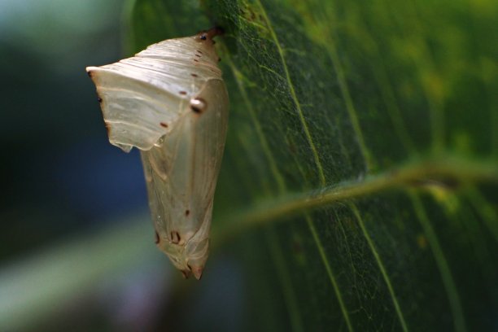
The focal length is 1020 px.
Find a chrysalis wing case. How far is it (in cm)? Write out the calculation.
Pixel: (172, 136)
Opposite edges: (157, 43), (196, 277)
Span in pixels = √((196 − 157)² + (277 − 43)²) = 237 px
Actual span ≈ 2.2 cm
Distance from the camera = focal length × actual span ÷ span in pixels = 1020 × 2.2 ÷ 237 = 9.5 cm
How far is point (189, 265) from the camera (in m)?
0.10
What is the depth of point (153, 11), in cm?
11.5
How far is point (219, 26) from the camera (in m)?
0.10
